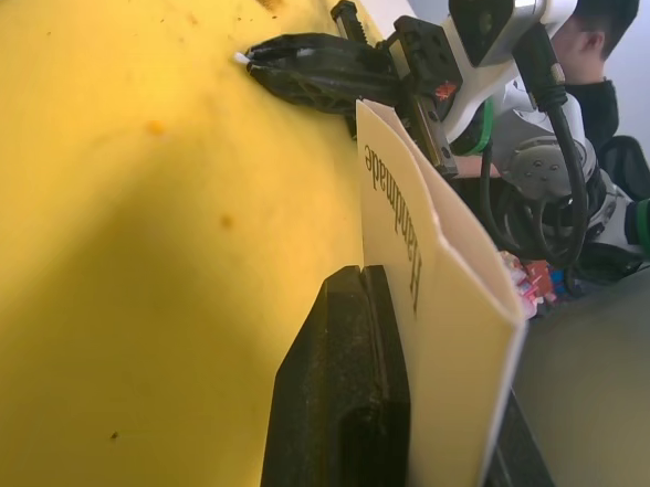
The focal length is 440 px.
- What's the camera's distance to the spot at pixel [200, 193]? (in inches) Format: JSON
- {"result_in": 5.6}
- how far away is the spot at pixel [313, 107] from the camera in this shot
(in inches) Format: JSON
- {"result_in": 8.2}
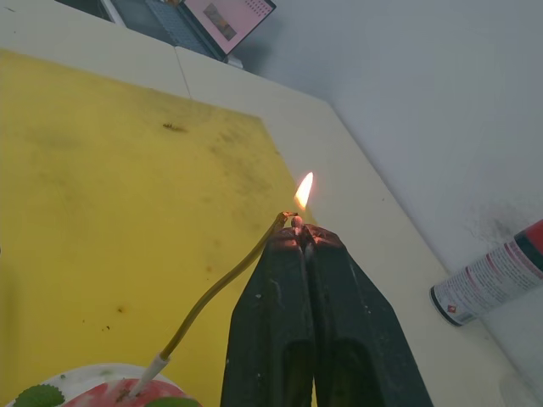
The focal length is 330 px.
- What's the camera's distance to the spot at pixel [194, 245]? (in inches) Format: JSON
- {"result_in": 11.4}
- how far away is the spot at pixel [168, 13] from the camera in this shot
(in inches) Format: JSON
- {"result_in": 41.2}
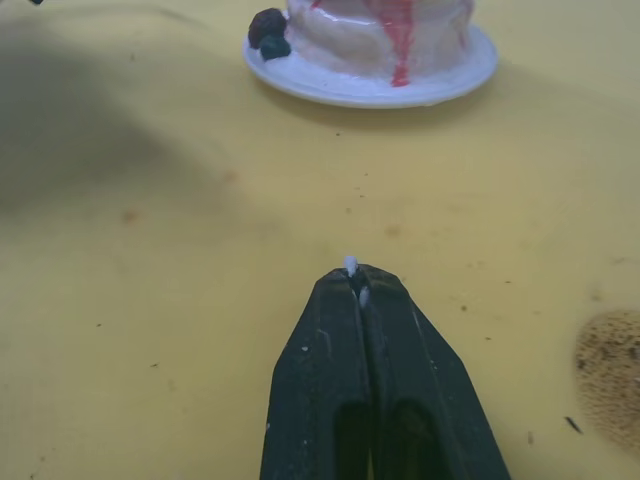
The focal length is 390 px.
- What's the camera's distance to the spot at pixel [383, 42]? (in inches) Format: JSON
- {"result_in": 6.0}
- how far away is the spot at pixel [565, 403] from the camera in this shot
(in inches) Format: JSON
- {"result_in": 3.4}
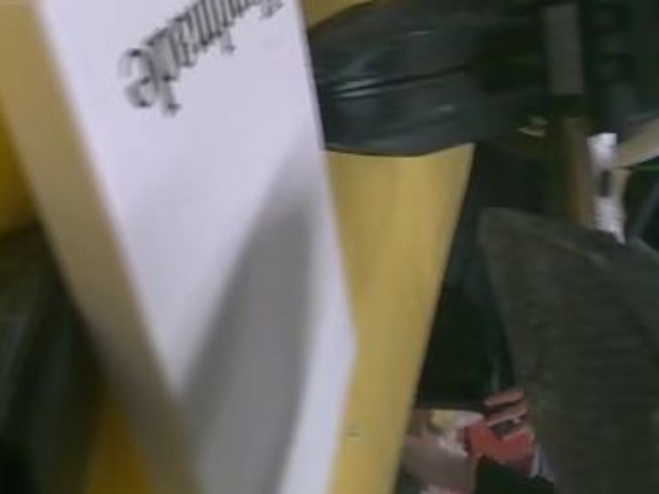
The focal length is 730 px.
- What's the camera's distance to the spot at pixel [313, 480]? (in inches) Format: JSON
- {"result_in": 4.3}
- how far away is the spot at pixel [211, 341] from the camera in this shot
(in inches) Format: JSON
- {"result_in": 2.9}
